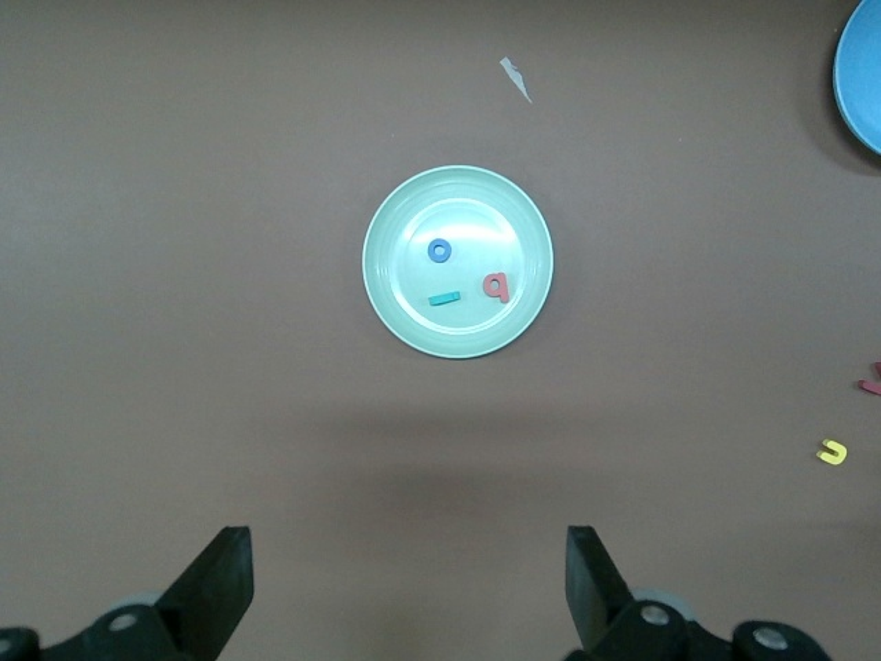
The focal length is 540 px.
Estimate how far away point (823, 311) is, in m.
0.562
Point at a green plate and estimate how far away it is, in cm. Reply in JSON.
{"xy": [457, 244], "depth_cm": 57.0}
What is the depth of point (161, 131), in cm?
57.9
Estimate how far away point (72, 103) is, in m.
0.581
